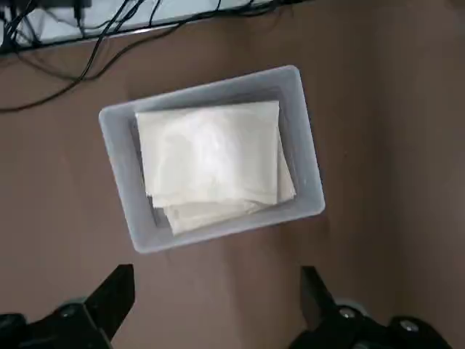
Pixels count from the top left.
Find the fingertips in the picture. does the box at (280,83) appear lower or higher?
higher
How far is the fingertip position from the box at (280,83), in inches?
17.5
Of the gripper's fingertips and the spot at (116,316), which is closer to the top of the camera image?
the gripper's fingertips
